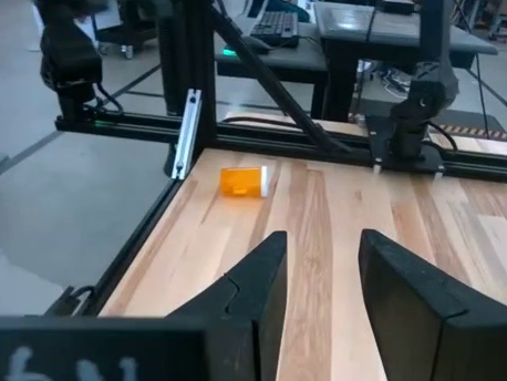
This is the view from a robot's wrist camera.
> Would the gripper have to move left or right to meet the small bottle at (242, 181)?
left
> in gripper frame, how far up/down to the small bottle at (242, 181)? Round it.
down by 5 inches
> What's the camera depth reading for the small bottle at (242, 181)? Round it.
21 inches
